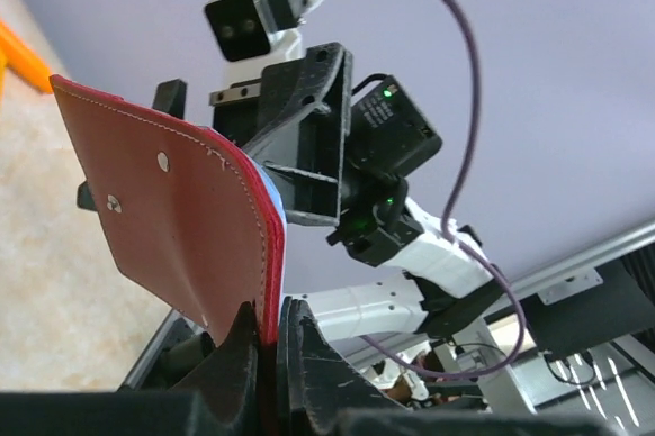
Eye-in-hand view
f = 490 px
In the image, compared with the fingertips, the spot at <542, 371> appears lower.
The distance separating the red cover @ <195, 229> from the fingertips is 38 mm.
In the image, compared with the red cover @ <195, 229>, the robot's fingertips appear lower.
